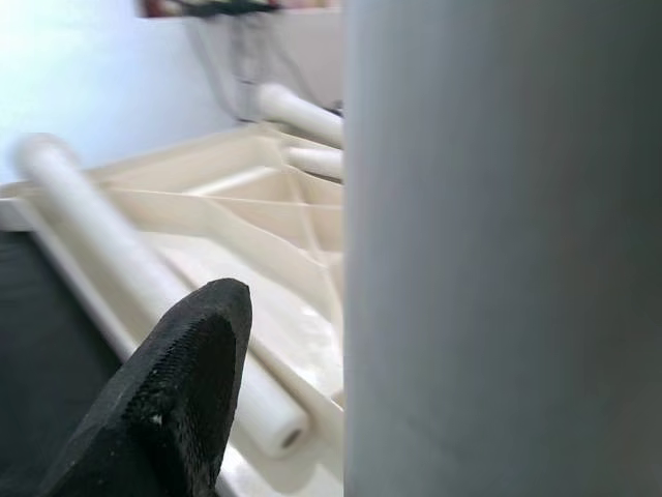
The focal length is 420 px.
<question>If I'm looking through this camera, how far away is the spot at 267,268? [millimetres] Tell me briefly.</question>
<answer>261 millimeters, roughly.</answer>
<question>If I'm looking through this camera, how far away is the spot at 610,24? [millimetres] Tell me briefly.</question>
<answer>41 millimeters, roughly.</answer>
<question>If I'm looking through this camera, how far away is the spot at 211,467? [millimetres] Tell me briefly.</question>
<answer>67 millimeters, roughly.</answer>
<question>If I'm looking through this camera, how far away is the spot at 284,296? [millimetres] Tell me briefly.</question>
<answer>240 millimeters, roughly.</answer>
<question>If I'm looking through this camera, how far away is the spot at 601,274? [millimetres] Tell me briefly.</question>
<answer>47 millimeters, roughly.</answer>
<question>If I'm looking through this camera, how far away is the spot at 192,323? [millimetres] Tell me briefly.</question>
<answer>75 millimeters, roughly.</answer>
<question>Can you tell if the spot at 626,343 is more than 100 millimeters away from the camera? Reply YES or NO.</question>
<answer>NO</answer>
